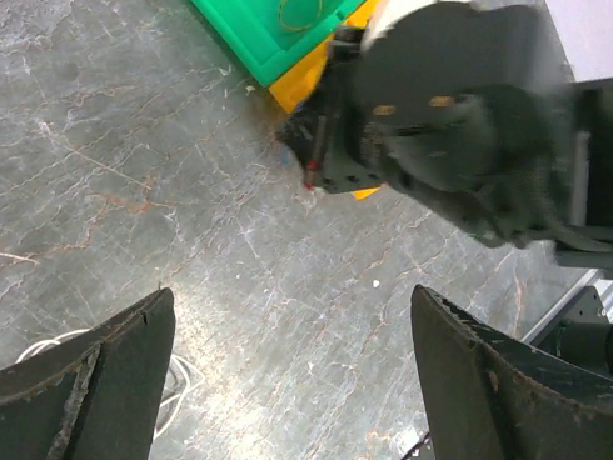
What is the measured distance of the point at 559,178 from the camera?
0.624 ft

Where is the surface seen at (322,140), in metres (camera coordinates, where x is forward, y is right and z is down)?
(0.297, 0.009, -0.054)

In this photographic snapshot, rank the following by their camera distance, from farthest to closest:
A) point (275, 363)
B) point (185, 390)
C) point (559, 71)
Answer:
1. point (275, 363)
2. point (185, 390)
3. point (559, 71)

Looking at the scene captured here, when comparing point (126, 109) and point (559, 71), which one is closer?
point (559, 71)

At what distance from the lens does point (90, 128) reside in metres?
0.335

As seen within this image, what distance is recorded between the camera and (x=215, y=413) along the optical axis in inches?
13.92

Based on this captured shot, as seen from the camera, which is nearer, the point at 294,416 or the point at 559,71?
the point at 559,71

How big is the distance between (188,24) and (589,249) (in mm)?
325

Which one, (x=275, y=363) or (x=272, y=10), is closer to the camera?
(x=275, y=363)

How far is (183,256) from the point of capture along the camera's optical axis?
1.172 ft

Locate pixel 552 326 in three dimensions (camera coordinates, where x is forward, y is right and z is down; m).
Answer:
(0.573, 0.287, 0.113)

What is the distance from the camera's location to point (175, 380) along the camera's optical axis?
13.45 inches

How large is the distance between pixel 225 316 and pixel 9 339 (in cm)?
14.2

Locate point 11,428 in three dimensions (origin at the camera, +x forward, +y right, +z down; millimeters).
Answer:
(63, -39, 26)

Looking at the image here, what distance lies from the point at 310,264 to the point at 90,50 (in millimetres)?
232

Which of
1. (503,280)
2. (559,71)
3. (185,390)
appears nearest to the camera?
(559,71)

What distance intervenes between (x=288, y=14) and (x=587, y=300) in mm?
492

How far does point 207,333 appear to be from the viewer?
1.177 feet

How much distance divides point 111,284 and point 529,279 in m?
0.460

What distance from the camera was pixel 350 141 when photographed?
291 millimetres

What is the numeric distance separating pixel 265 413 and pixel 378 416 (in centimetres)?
11.2

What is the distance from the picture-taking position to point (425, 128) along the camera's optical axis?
0.175 meters

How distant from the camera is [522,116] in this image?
172 millimetres
